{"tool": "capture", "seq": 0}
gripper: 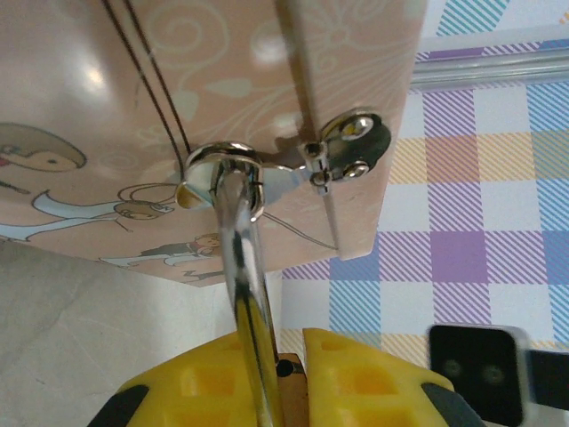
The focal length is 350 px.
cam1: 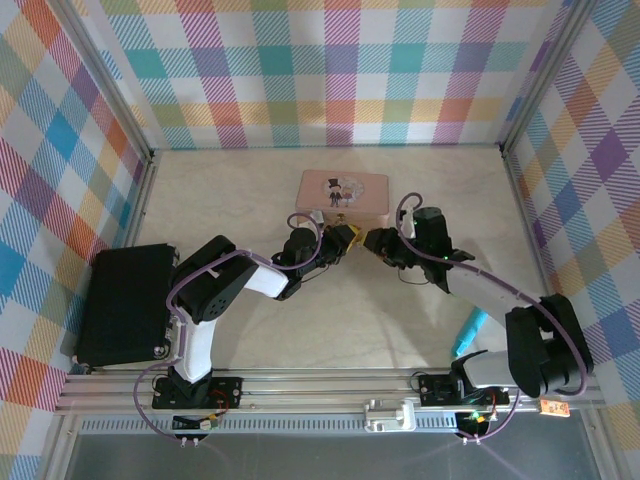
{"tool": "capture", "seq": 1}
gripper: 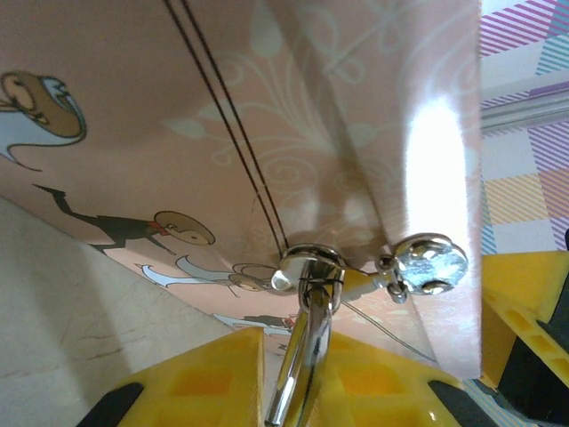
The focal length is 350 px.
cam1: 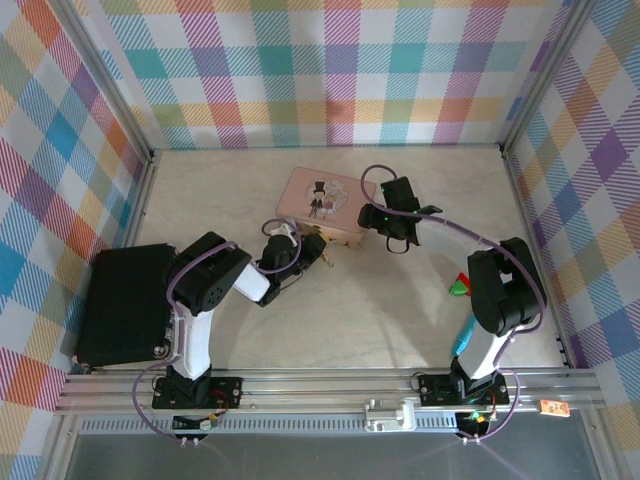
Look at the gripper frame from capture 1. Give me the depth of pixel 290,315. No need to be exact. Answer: 4 inches
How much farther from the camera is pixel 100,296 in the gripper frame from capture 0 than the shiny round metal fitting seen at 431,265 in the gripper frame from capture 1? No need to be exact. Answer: 4 inches
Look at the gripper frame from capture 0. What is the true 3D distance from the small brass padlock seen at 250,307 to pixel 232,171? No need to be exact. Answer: 1 inch
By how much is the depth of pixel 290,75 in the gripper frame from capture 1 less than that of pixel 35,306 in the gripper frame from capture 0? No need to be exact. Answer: 3 inches
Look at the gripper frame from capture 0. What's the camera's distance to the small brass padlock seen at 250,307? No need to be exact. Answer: 2 inches
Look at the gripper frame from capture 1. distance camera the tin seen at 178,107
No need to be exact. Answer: 2 inches
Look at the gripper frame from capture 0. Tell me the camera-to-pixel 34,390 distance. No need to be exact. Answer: 5 inches
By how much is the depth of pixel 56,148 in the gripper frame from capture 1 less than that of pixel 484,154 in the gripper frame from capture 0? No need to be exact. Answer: 22 inches
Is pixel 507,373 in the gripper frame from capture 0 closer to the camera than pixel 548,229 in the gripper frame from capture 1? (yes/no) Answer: yes
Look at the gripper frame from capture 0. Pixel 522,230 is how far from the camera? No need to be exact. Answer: 23 inches
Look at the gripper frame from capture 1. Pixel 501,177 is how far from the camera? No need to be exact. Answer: 26 inches
